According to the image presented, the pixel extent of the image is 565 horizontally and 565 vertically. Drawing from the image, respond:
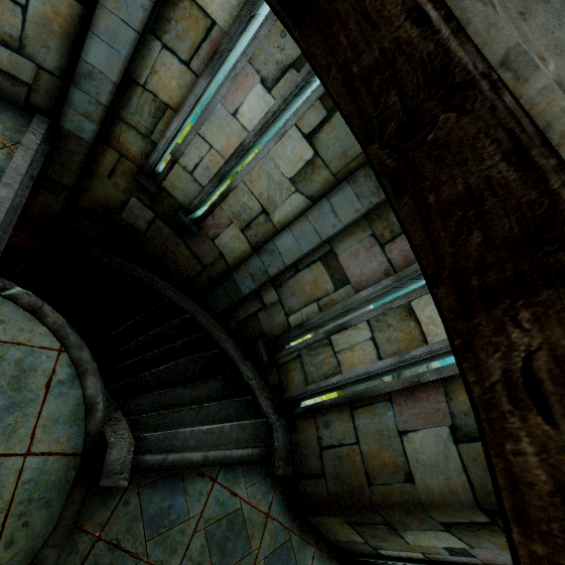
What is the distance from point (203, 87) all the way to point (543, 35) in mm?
4236

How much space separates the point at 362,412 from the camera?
13.4 feet

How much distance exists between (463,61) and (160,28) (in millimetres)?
4204

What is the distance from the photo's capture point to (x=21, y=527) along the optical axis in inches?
112

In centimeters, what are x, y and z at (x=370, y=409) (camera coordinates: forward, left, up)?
(402, -109, -156)

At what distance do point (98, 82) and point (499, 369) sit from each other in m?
5.30

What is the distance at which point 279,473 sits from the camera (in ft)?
14.8

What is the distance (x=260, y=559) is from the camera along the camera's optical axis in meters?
4.07

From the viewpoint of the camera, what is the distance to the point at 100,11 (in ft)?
11.7

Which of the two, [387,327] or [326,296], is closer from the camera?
[387,327]

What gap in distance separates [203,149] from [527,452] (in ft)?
16.5

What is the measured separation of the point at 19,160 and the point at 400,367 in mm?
5490

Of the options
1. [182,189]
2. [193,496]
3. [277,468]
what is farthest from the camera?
[182,189]

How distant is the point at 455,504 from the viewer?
3.13 metres

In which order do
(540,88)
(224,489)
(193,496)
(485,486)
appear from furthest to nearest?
(224,489)
(193,496)
(485,486)
(540,88)

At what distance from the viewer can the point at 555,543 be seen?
1.90 ft

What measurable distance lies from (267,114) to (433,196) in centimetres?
377

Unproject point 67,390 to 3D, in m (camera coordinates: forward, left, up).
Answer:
(3.50, 2.30, -1.15)

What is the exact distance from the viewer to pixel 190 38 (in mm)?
3831

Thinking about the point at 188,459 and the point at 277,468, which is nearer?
the point at 188,459

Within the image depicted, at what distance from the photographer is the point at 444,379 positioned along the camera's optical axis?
346 cm

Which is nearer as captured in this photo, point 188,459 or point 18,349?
point 18,349

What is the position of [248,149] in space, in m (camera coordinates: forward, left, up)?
(4.65, 0.50, 1.94)
